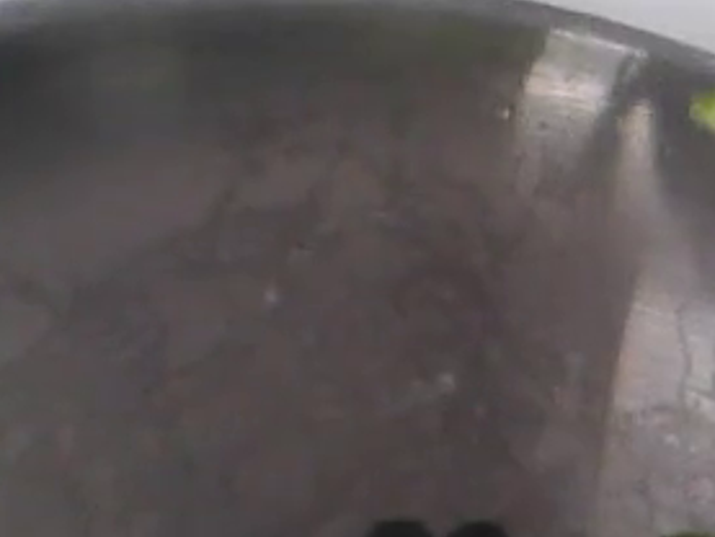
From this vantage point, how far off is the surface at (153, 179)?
about 5.6 inches

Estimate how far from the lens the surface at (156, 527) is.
about 5.1 inches

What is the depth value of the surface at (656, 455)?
about 5.9 inches

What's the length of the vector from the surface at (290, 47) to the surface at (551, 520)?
about 2.4 inches

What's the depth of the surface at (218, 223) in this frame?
about 5.7 inches

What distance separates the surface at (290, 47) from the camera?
about 5.8 inches

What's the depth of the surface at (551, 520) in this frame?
about 5.6 inches

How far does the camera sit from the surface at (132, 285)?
about 5.5 inches

